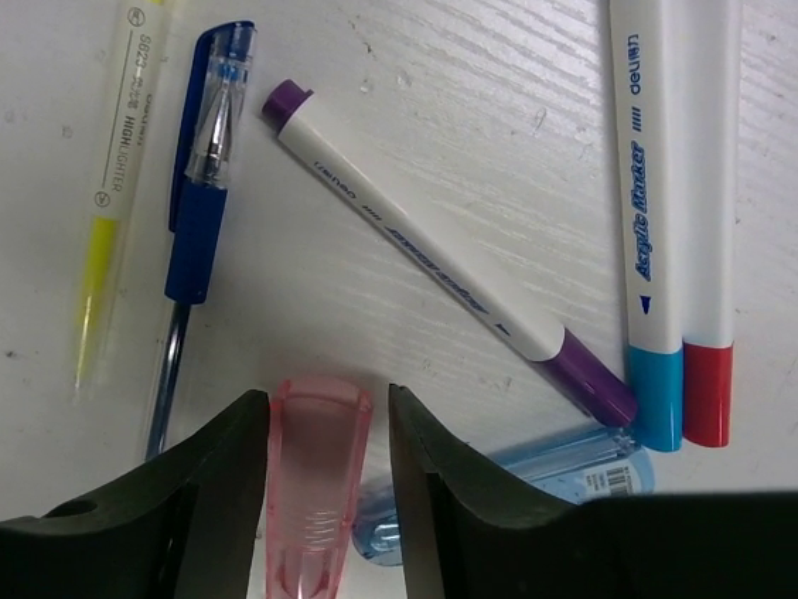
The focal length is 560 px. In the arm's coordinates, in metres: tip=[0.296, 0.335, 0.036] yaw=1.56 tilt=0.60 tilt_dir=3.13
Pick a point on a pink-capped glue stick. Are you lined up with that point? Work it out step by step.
Pink-capped glue stick: at (319, 414)
Where the gripper would land, going straight down: (328, 399)
Error right in the image ~ -0.003 m
Error up in the image ~ -0.003 m
Image right, in the arm's axes = (cos(yaw), sin(yaw)) = (cos(1.56), sin(1.56)) = (0.011, 1.000)
Image up, in the arm's axes = (-sin(yaw), cos(yaw)) = (-1.000, 0.011)
Move = error right * image right + error up * image up = -0.003 * (0.011, 1.000) + (-0.003) * (-1.000, 0.011) = (0.003, -0.003) m
Target = tip + move = (0.296, 0.335) + (0.003, -0.003) = (0.299, 0.332) m
Length of the move = sqrt(0.003**2 + (-0.003)**2) = 0.004 m
Lined up (within 0.02 m)? 0.004 < 0.02, so yes
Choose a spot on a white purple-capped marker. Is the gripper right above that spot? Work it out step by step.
White purple-capped marker: at (311, 132)
Where the gripper would land, going straight down: (328, 399)
Error right in the image ~ -0.003 m
Error up in the image ~ 0.067 m
Image right, in the arm's axes = (cos(yaw), sin(yaw)) = (cos(1.56), sin(1.56)) = (0.011, 1.000)
Image up, in the arm's axes = (-sin(yaw), cos(yaw)) = (-1.000, 0.011)
Move = error right * image right + error up * image up = -0.003 * (0.011, 1.000) + 0.067 * (-1.000, 0.011) = (-0.067, -0.002) m
Target = tip + move = (0.296, 0.335) + (-0.067, -0.002) = (0.229, 0.333) m
Length of the move = sqrt((-0.067)**2 + (-0.002)**2) = 0.067 m
Lined up (within 0.02 m)? 0.067 >= 0.02, so no
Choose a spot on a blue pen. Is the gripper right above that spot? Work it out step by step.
Blue pen: at (221, 67)
Where the gripper would land, going straight down: (328, 399)
Error right in the image ~ -0.022 m
Error up in the image ~ 0.081 m
Image right, in the arm's axes = (cos(yaw), sin(yaw)) = (cos(1.56), sin(1.56)) = (0.011, 1.000)
Image up, in the arm's axes = (-sin(yaw), cos(yaw)) = (-1.000, 0.011)
Move = error right * image right + error up * image up = -0.022 * (0.011, 1.000) + 0.081 * (-1.000, 0.011) = (-0.081, -0.021) m
Target = tip + move = (0.296, 0.335) + (-0.081, -0.021) = (0.215, 0.314) m
Length of the move = sqrt((-0.081)**2 + (-0.021)**2) = 0.084 m
Lined up (within 0.02 m)? 0.084 >= 0.02, so no
